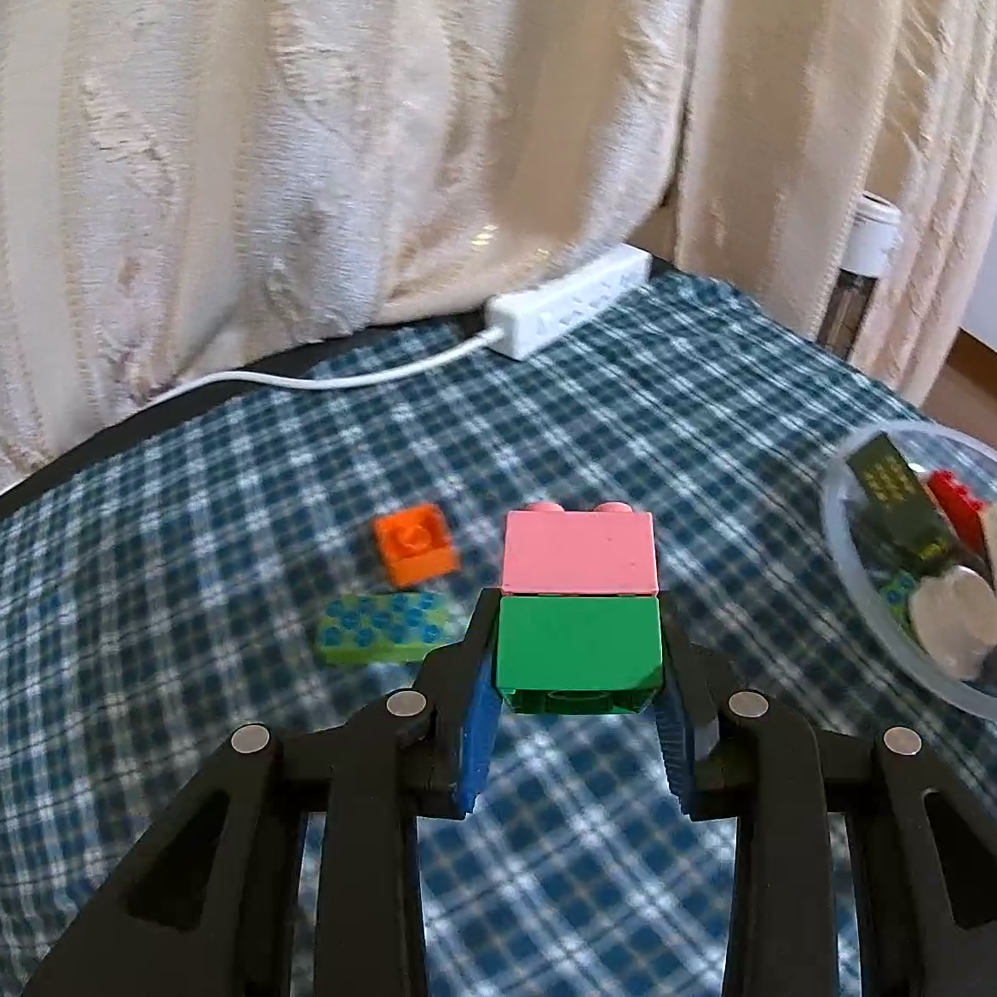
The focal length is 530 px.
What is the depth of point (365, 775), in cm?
6.2
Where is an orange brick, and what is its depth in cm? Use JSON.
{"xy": [417, 552], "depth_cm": 24.1}
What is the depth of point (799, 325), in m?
0.592
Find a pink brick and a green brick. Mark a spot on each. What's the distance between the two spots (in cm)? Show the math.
Pink brick: pixel (555, 552), depth ≈ 10.6 cm
Green brick: pixel (573, 656), depth ≈ 9.4 cm
Gap in the image plane ≈ 1.8 cm
Depth gap = 10.6 − 9.4 = 1.2 cm
Distance = √(gap in the image plane² + depth gap²) = √(1.8² + 1.2²) = 2.2 cm
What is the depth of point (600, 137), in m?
0.318
